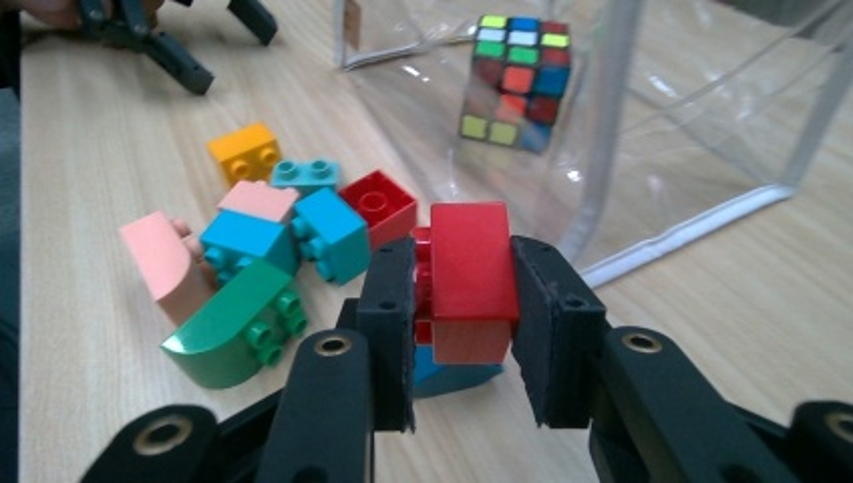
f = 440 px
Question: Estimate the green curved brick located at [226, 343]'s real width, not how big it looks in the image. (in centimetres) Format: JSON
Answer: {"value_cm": 4.7}

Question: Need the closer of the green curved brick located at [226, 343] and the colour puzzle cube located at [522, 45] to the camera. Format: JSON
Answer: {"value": "green curved brick"}

